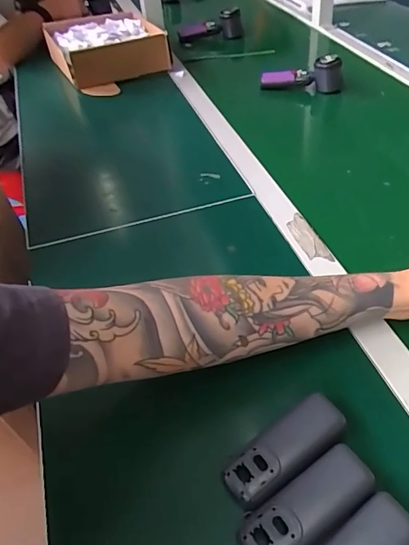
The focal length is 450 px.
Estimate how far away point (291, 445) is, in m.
0.34
